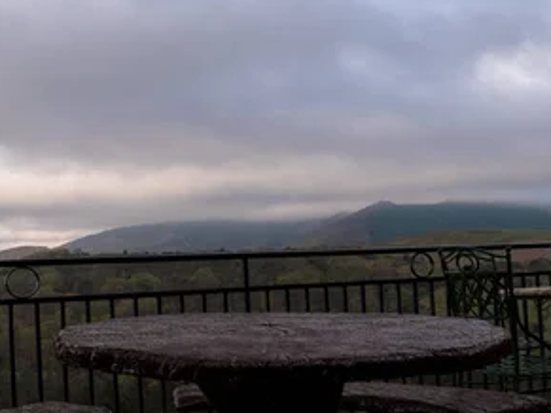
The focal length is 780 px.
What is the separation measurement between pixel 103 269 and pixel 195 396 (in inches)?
59.0

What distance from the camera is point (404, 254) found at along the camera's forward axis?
5.12 metres

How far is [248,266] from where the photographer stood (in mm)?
4766

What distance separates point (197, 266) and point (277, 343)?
2522mm

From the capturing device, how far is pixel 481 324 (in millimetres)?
2697

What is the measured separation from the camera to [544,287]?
5.85 m

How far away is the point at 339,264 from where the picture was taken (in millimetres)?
5599

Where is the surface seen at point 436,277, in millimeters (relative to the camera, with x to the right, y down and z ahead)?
(1073, 483, 5280)

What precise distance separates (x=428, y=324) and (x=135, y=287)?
2.43 meters

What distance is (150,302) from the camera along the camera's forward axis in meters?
4.86

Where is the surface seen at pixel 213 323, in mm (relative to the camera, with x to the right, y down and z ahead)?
(-231, 431, 2832)

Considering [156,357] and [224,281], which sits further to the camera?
[224,281]

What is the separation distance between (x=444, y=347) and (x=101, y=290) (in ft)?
8.89

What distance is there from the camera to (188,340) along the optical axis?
231cm

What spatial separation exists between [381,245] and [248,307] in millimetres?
1123

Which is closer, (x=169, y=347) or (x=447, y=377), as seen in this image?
(x=169, y=347)

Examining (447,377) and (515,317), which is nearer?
(515,317)

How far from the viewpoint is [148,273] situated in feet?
16.1

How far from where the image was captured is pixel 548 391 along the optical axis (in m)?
5.98

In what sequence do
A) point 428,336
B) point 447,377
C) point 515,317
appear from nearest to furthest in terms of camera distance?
point 428,336, point 515,317, point 447,377

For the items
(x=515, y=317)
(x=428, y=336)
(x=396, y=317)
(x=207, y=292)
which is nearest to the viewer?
(x=428, y=336)

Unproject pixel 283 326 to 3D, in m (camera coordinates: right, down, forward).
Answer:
(0.02, 0.42, 2.70)

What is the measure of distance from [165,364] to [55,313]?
9.10ft
